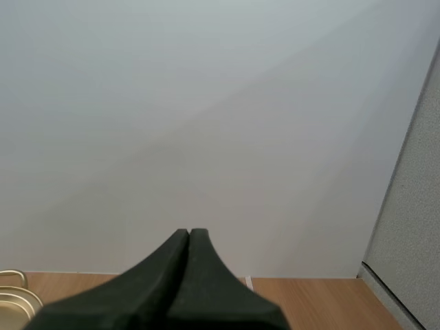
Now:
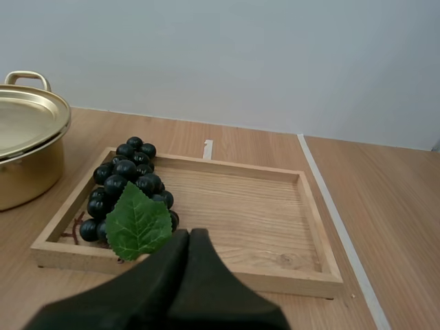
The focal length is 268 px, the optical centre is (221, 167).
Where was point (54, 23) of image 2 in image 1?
[36, 212]
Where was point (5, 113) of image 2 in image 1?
out of view
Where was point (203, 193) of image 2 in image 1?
out of view
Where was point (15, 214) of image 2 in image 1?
out of view
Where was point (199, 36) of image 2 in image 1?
[157, 214]
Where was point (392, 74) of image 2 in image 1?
[311, 228]
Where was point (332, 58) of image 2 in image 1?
[263, 221]
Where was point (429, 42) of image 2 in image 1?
[330, 206]
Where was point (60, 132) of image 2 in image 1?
out of view
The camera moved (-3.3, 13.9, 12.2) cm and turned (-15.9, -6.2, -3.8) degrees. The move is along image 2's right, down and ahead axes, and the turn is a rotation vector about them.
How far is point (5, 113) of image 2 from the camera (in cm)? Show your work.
In image 1: out of view, so can't triangulate
Depth by eye ≈ 28.3 cm
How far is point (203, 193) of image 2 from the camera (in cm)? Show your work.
In image 1: out of view, so can't triangulate
Depth by eye ≈ 31.7 cm
